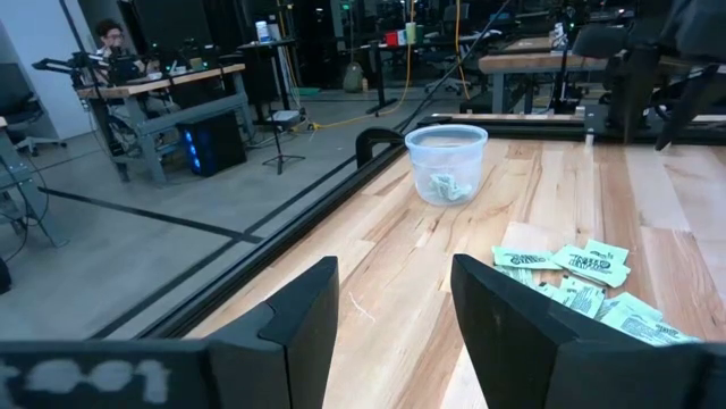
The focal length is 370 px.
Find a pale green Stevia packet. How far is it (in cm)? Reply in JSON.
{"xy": [533, 260], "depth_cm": 35.5}
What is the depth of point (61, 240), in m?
2.369
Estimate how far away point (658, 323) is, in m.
0.271
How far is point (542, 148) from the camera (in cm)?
63.6
